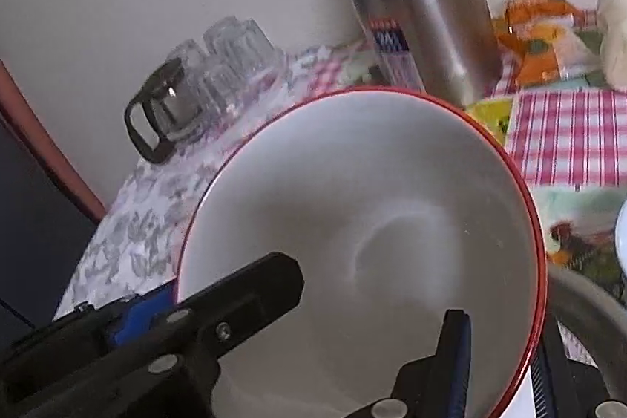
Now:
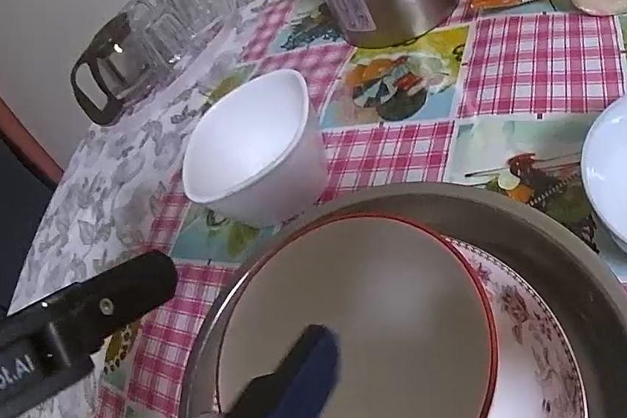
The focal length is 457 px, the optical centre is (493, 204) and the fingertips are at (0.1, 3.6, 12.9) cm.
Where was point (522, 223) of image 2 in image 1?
[566, 286]
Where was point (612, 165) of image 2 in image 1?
out of view
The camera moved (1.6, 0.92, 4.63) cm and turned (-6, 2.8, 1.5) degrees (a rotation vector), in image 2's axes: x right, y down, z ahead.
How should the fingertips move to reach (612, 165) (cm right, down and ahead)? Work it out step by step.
Same point in image 1: out of view, so can't triangulate
Depth by eye: about 23.8 cm
Right of the camera: about 6.4 cm
Down from the camera: about -2.0 cm
Offset = (right, down, depth) - fingertips = (6.4, -2.0, 23.8) - (0.1, 3.6, 12.9) = (6.3, -5.6, 10.9) cm
Between the fingers? no
